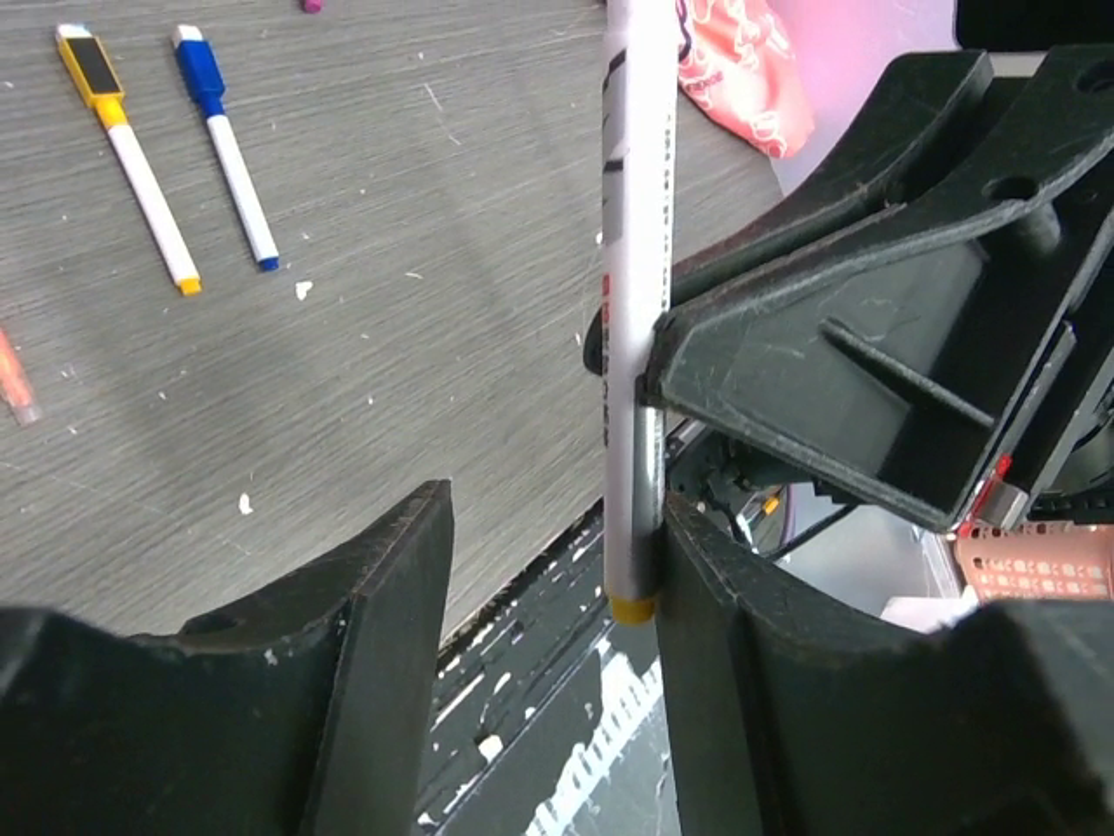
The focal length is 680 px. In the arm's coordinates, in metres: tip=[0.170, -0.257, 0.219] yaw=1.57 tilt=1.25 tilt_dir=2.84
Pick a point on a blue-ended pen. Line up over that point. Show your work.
Blue-ended pen: at (199, 68)
Where the gripper would land: (239, 545)
Offset right in the picture ≈ -0.050 m
Offset up in the picture ≈ 0.205 m
Picture right, in the arm's axes = (cos(yaw), sin(yaw)) = (cos(1.57), sin(1.57)) = (0.001, 1.000)
Picture up, in the arm's axes = (-sin(yaw), cos(yaw)) = (-1.000, 0.001)
Move = offset right * picture right + offset up * picture up = -0.050 * (0.001, 1.000) + 0.205 * (-1.000, 0.001) = (-0.205, -0.050) m
Target = tip + move = (0.170, -0.257) + (-0.205, -0.050) = (-0.035, -0.307) m
Length of the move = sqrt((-0.205)^2 + (-0.050)^2) = 0.211 m
Already lined up (within 0.02 m)? 0.211 >= 0.02, so no
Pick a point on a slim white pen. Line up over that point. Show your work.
Slim white pen: at (639, 42)
Where the gripper would land: (239, 545)
Offset right in the picture ≈ -0.042 m, after correcting for the viewing angle (in raw pixels, the point is right of the landing spot)
Offset up in the picture ≈ 0.049 m
Picture right, in the arm's axes = (cos(yaw), sin(yaw)) = (cos(1.57), sin(1.57)) = (0.001, 1.000)
Picture up, in the arm's axes = (-sin(yaw), cos(yaw)) = (-1.000, 0.001)
Move = offset right * picture right + offset up * picture up = -0.042 * (0.001, 1.000) + 0.049 * (-1.000, 0.001) = (-0.049, -0.042) m
Target = tip + move = (0.170, -0.257) + (-0.049, -0.042) = (0.121, -0.299) m
Length of the move = sqrt((-0.049)^2 + (-0.042)^2) = 0.065 m
Already lined up (within 0.02 m)? 0.065 >= 0.02, so no
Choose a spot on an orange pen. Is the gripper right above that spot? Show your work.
Orange pen: at (18, 392)
Where the gripper would land: (239, 545)
Offset right in the picture ≈ -0.087 m
Offset up in the picture ≈ 0.050 m
Picture right, in the arm's axes = (cos(yaw), sin(yaw)) = (cos(1.57), sin(1.57)) = (0.001, 1.000)
Picture up, in the arm's axes = (-sin(yaw), cos(yaw)) = (-1.000, 0.001)
Move = offset right * picture right + offset up * picture up = -0.087 * (0.001, 1.000) + 0.050 * (-1.000, 0.001) = (-0.050, -0.087) m
Target = tip + move = (0.170, -0.257) + (-0.050, -0.087) = (0.120, -0.344) m
Length of the move = sqrt((-0.050)^2 + (-0.087)^2) = 0.100 m
Lined up (within 0.02 m)? 0.100 >= 0.02, so no
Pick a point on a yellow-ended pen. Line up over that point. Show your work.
Yellow-ended pen: at (82, 53)
Where the gripper would land: (239, 545)
Offset right in the picture ≈ -0.091 m
Offset up in the picture ≈ 0.189 m
Picture right, in the arm's axes = (cos(yaw), sin(yaw)) = (cos(1.57), sin(1.57)) = (0.001, 1.000)
Picture up, in the arm's axes = (-sin(yaw), cos(yaw)) = (-1.000, 0.001)
Move = offset right * picture right + offset up * picture up = -0.091 * (0.001, 1.000) + 0.189 * (-1.000, 0.001) = (-0.189, -0.091) m
Target = tip + move = (0.170, -0.257) + (-0.189, -0.091) = (-0.019, -0.348) m
Length of the move = sqrt((-0.189)^2 + (-0.091)^2) = 0.210 m
Already lined up (within 0.02 m)? 0.210 >= 0.02, so no
